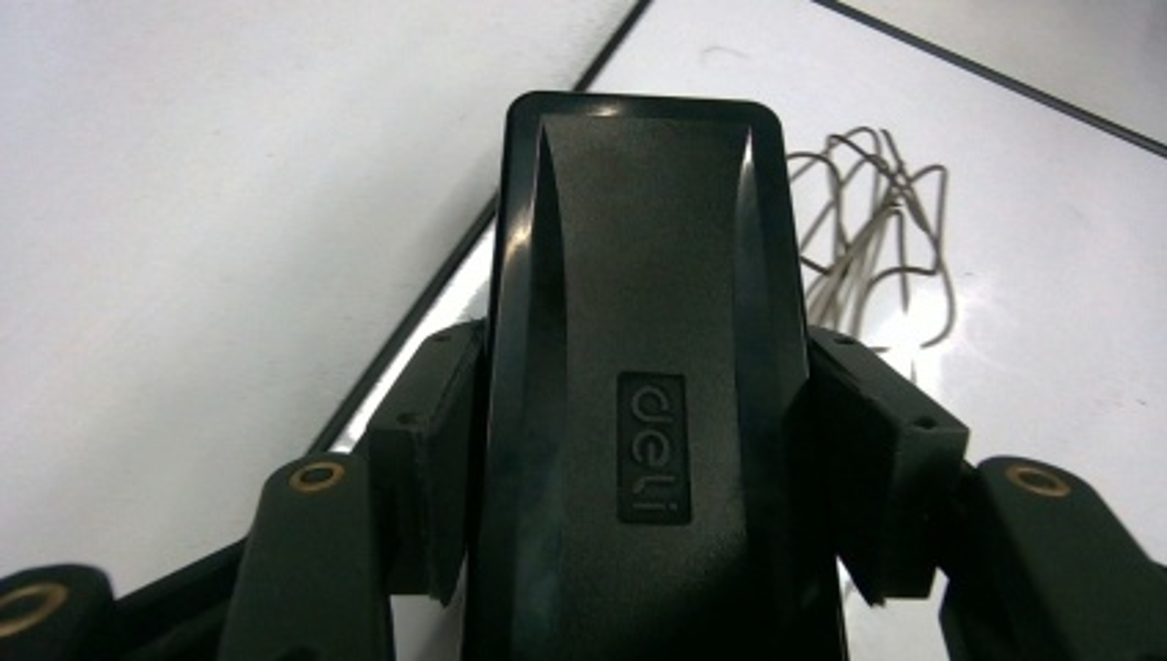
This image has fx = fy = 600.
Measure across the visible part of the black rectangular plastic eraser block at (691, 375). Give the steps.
Actual size ≈ 4.3 cm
Opposite edges: (491, 375), (805, 375)
Size in pixels = 805 - 491 = 314 px
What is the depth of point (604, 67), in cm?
15.2
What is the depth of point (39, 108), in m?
0.14
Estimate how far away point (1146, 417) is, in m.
0.12
